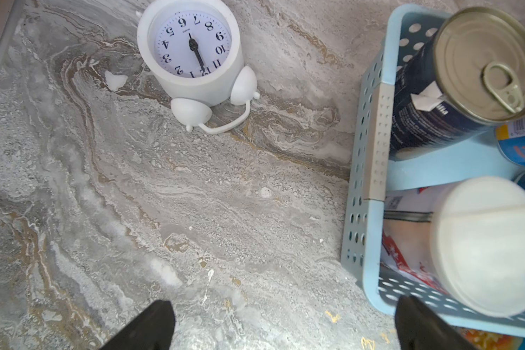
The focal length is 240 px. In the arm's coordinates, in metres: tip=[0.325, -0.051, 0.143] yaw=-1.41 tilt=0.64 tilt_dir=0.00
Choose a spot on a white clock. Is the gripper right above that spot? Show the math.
White clock: pixel (192, 44)
Spot straight below the gripper: (268, 252)
Gap right in the picture ≈ -0.070 m
Gap up in the picture ≈ 0.172 m
Picture right, in the arm's axes = (cos(yaw), sin(yaw)) = (cos(-1.41), sin(-1.41)) = (0.160, -0.987)
Picture up, in the arm's axes = (-sin(yaw), cos(yaw)) = (0.987, 0.160)
Move = gap right × picture right + gap up × picture up = -0.070 × (0.160, -0.987) + 0.172 × (0.987, 0.160) = (0.159, 0.097) m
Target = tip + move = (0.325, -0.051) + (0.159, 0.097) = (0.484, 0.046) m
Distance to move = √(0.159² + 0.097²) = 0.186 m
Lined up (within 0.02 m)? 0.186 ≥ 0.02, so no
